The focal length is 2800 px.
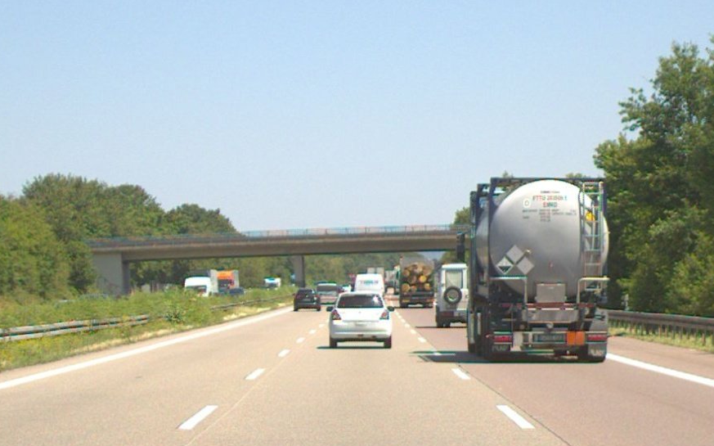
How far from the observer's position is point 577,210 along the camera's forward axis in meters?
58.0

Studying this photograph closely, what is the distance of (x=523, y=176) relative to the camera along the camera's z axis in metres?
58.9

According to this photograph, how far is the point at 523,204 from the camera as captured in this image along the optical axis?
193 feet

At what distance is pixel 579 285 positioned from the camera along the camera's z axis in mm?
57968

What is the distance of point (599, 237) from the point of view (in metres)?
58.0

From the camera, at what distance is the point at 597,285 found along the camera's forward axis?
58159 mm

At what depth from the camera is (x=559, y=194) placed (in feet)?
191

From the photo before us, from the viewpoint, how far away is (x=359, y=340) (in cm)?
7485
